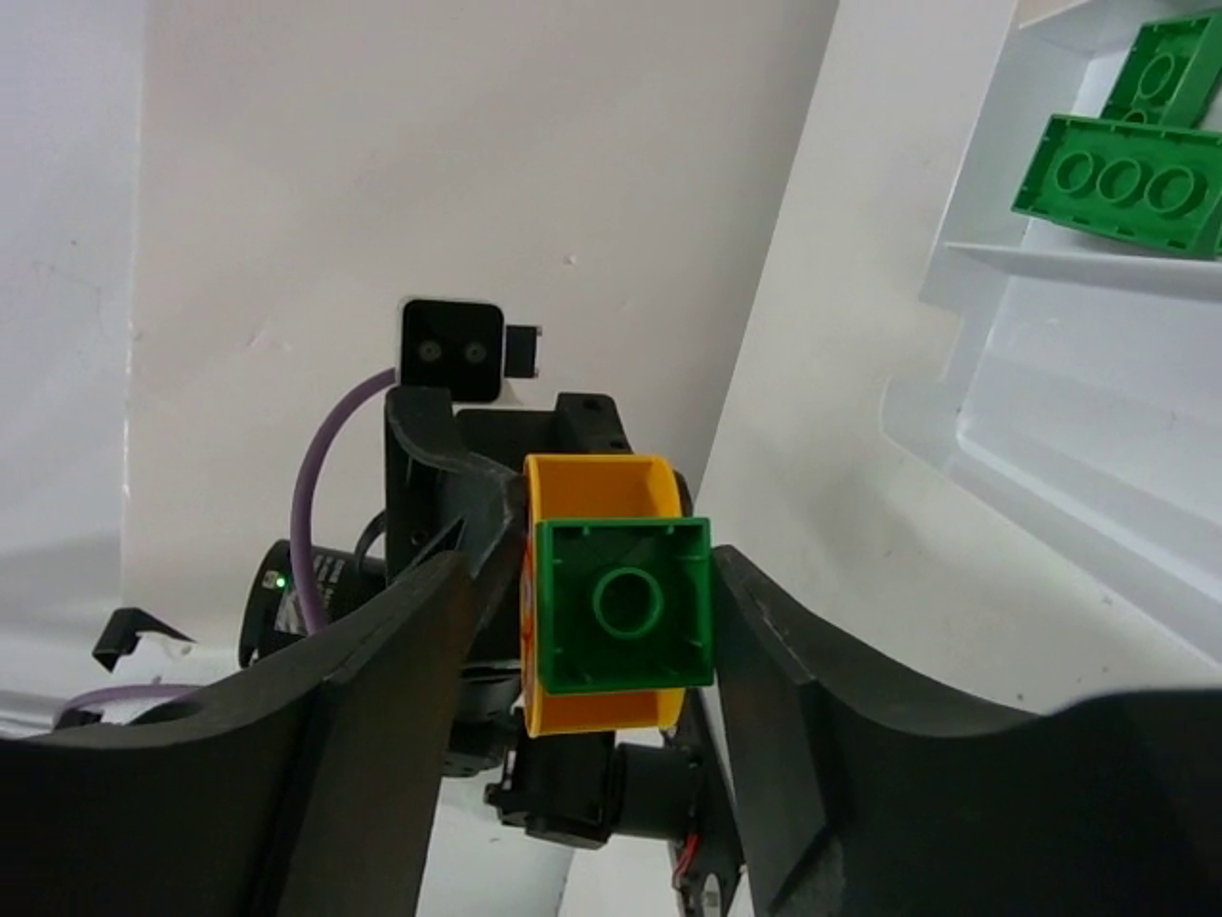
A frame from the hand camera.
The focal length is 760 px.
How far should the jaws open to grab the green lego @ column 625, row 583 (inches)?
approx. 1.2 in
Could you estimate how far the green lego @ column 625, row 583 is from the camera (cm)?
approx. 13.5 cm
